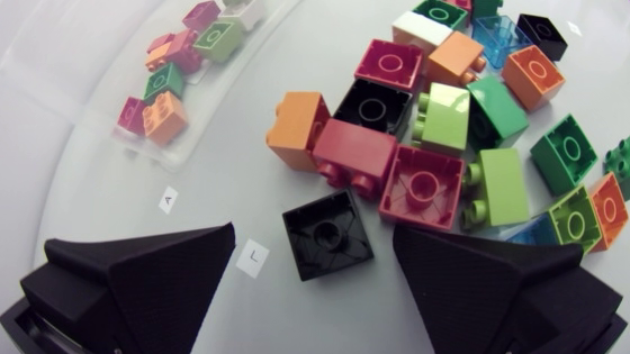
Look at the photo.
**Let me know the depth of the black brick near (326,235). Answer in a sentence.**
It's roughly 105 millimeters from the lens.

**What's the camera depth reading for the surface at (128,234)? Tell me briefly.**
About 168 millimeters from the camera.

**Tell me which of the surface at (279,37) and the surface at (253,220) is more distant from the lens. Answer in a sentence.**
The surface at (279,37) is farther.

**From this vantage point, how far off is the surface at (331,6)? Answer in a sentence.**
I'd say 187 millimeters.

**How much more distant than the surface at (471,159) is the surface at (266,46)? Answer in a sentence.**
The gap is 74 millimeters.

**the depth at the surface at (207,272)? Tell me briefly.**
Approximately 78 millimeters.

**Between the surface at (128,234) and the black brick near (326,235), how far is it? Tell me briefly.**
Close to 173 millimeters.

**Find the real distance, not the image one, between the surface at (253,220) and the surface at (266,46). Tell me briefly.**
Just about 142 millimeters.

